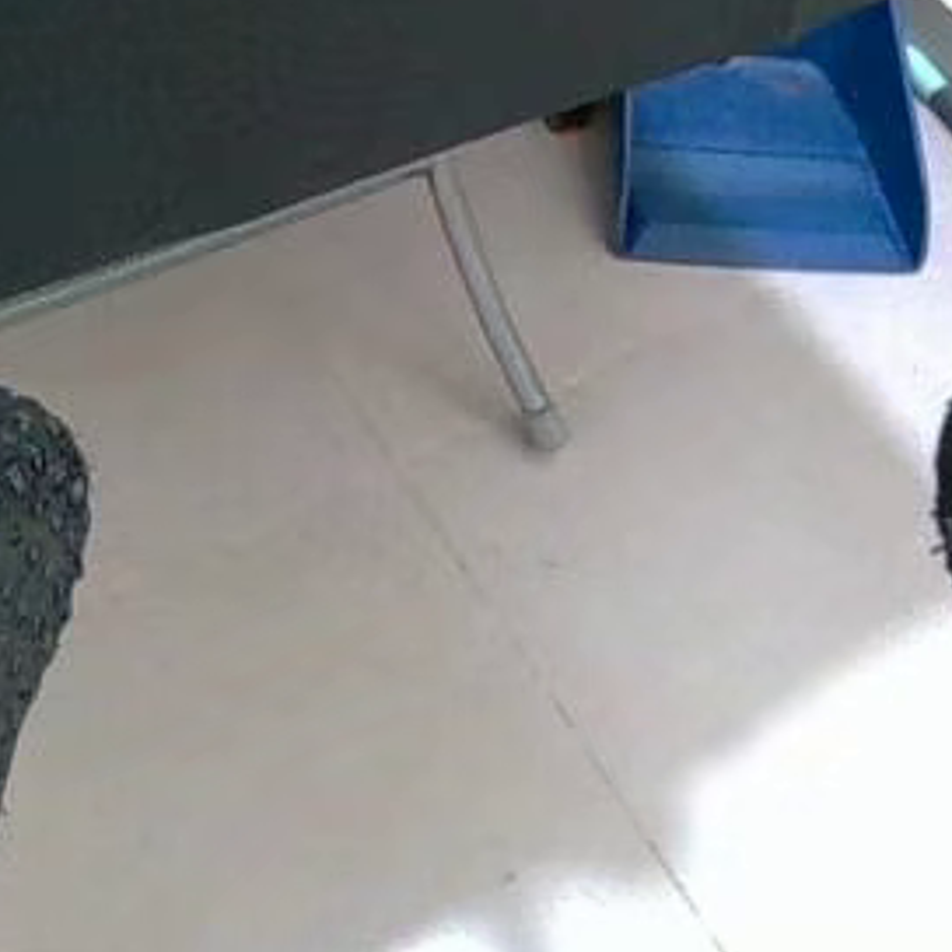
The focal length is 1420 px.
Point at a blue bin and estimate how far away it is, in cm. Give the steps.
Pixel: (775, 148)
Edges: (611, 144), (919, 135)
Apparent span = sqrt((919 - 611)^2 + (144 - 135)^2) = 308 px
Real span ≈ 21.0 cm
Distance = focal length * real span / apparent span = 1420 * 21.0 / 308 = 96.8 cm
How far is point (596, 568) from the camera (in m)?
0.905
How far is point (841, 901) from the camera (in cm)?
81.3
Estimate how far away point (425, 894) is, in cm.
78.5
